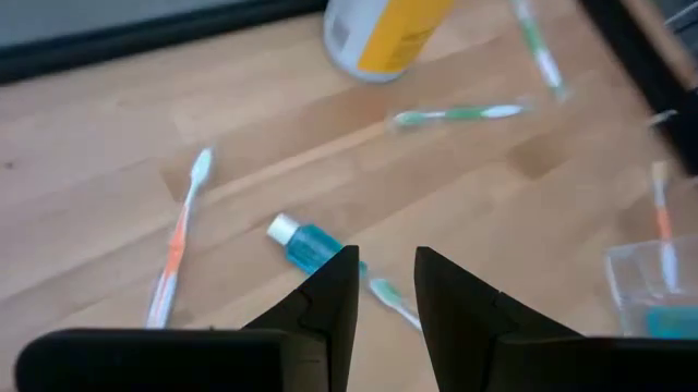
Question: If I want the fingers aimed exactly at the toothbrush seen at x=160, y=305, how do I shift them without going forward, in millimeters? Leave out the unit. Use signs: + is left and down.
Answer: (157, 113)

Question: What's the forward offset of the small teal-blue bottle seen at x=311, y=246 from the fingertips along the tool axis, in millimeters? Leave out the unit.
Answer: 173

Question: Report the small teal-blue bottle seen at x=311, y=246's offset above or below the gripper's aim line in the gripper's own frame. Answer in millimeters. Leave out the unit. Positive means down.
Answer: 85

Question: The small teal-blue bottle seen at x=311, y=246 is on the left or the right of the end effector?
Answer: left

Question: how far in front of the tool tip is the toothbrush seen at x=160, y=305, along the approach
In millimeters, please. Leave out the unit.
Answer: 128

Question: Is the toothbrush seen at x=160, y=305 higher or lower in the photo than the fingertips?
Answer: lower

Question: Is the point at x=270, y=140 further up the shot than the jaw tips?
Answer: yes

